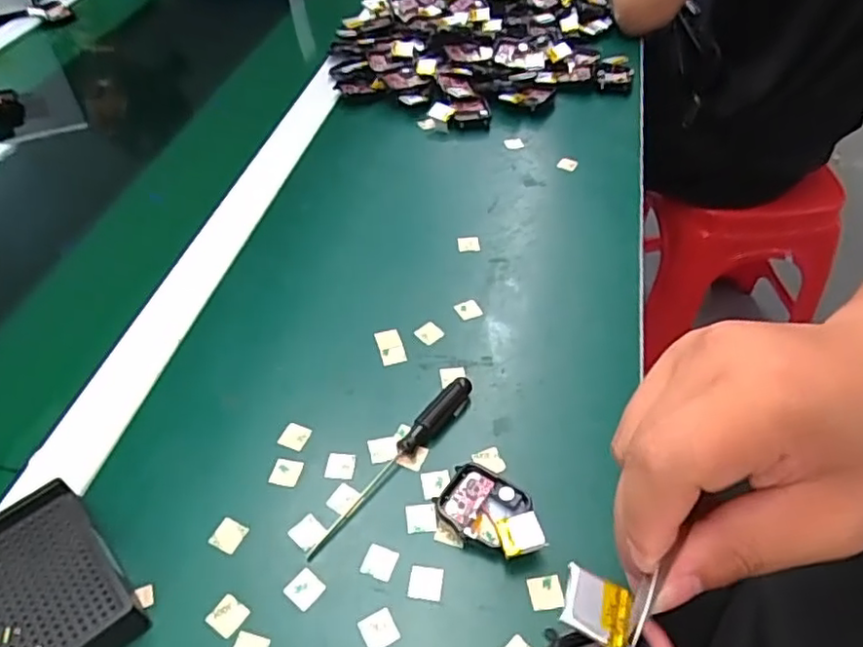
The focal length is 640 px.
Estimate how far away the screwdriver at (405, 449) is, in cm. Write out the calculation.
Edge pixels: (472, 387), (307, 552)
True size across the line of sight: about 12.9 cm
Apparent size = sqrt((472 - 307)^2 + (552 - 387)^2) = 233 px
Depth = focal length * true size / apparent size = 640 * 12.9 / 233 = 35.4 cm
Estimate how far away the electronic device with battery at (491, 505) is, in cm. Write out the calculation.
Edge pixels: (446, 485), (545, 545)
True size across the line of sight: about 6.0 cm
Apparent size = sqrt((545 - 446)^2 + (545 - 485)^2) = 116 px
Depth = focal length * true size / apparent size = 640 * 6.0 / 116 = 33.1 cm
